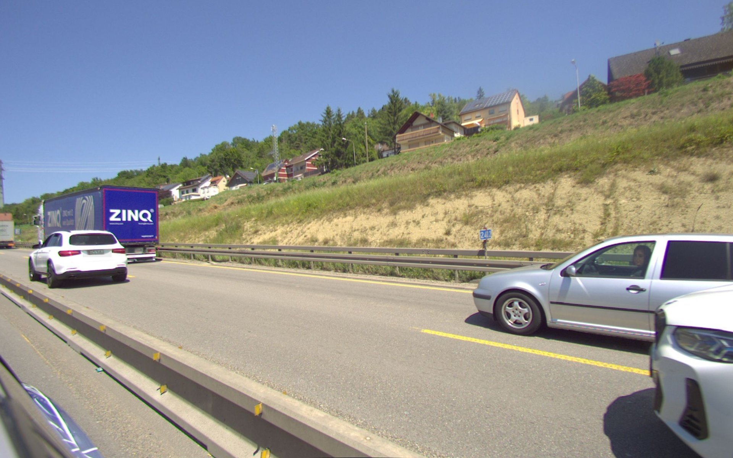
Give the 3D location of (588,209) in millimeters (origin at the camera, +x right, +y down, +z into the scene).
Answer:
(8041, -631, 13419)

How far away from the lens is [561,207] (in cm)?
1421

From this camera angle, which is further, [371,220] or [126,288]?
[371,220]

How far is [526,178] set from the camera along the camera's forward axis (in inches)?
664

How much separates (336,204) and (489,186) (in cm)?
941

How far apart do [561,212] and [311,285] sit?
377 inches

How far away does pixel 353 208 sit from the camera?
72.2ft

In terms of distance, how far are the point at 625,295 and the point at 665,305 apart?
0.37 m

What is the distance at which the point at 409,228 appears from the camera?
17553 millimetres

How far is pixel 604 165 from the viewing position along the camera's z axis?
599 inches

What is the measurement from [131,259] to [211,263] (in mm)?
9043

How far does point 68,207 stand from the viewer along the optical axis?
22684mm

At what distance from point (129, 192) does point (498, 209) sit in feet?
56.2

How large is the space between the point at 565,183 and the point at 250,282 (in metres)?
12.7

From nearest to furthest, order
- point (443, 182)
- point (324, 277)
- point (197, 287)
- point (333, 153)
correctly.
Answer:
point (197, 287) → point (324, 277) → point (443, 182) → point (333, 153)

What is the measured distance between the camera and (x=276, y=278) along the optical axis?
1223 centimetres

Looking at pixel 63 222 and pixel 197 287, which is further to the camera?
pixel 63 222

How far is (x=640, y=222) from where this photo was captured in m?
11.9

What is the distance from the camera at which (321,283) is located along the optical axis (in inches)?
436

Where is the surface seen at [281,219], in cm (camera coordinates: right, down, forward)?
(-539, -56, 2585)

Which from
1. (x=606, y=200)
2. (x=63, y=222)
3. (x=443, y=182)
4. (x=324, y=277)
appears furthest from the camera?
(x=63, y=222)

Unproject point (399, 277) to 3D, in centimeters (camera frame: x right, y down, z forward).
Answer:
(116, 147, 1150)

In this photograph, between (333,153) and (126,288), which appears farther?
(333,153)
